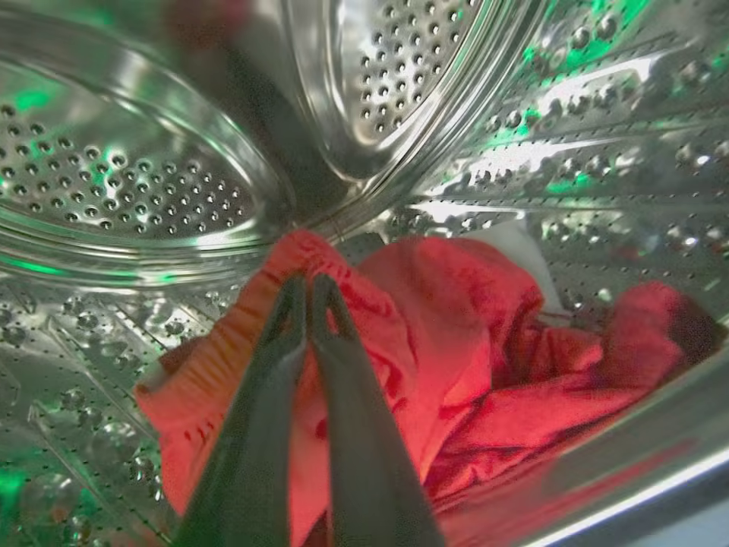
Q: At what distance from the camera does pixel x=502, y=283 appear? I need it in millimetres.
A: That's 212 millimetres.
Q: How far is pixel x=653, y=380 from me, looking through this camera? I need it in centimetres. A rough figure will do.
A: It's 16 centimetres away.
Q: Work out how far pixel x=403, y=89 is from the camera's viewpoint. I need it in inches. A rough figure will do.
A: It's 13 inches away.
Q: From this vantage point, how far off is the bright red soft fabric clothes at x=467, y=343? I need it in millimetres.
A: Maybe 176 millimetres.
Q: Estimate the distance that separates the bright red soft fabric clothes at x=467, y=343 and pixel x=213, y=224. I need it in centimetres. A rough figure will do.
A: Around 28 centimetres.
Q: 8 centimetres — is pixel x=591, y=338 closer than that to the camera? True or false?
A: false
